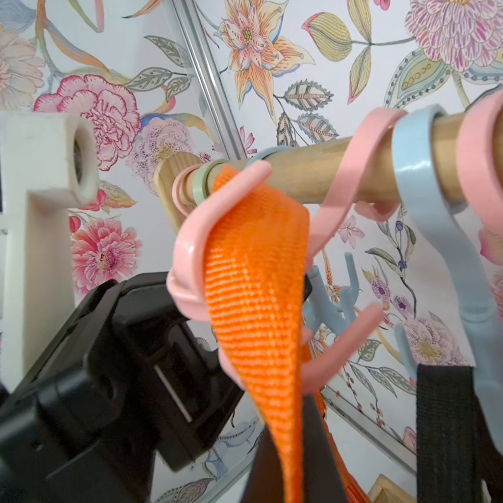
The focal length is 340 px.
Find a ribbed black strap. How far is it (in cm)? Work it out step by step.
Pixel: (448, 406)
Edges: (417, 449), (477, 448)
Size in the image = √((477 − 417)² + (449 − 448)²) = 60 px
Physical size ≈ 2.6 cm
Depth = focal length × physical size / size in the image = 340 × 2.6 / 60 = 14.7 cm
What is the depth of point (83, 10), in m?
0.558
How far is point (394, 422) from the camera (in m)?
0.642
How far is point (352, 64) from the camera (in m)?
0.405
